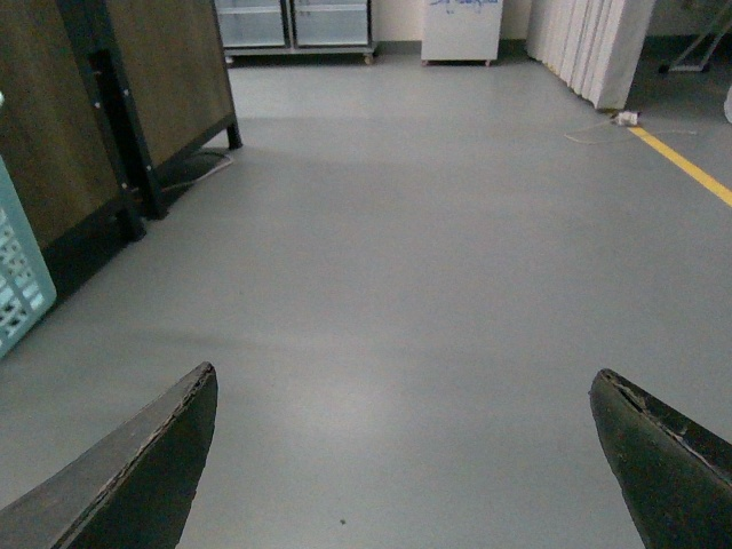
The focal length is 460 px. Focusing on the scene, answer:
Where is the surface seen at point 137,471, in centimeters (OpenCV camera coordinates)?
(-3.5, 2.9, 6.9)

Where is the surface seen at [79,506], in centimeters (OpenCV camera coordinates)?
(-3.8, 3.0, 6.1)

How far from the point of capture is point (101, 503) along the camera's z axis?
6.2 cm

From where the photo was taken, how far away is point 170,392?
0.085 meters

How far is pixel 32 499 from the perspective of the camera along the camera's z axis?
6.2 centimetres

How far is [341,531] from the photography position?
1.983 ft

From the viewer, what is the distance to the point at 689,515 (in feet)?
0.239

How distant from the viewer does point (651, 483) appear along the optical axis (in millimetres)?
81

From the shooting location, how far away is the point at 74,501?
0.201 ft

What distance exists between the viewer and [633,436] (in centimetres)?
8.4

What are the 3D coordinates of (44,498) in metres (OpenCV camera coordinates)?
(-0.044, 0.030, 0.062)

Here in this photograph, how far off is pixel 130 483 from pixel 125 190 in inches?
52.80

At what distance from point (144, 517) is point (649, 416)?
0.287 feet

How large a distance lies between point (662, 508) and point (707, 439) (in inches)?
0.58

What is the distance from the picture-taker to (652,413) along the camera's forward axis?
0.265 ft
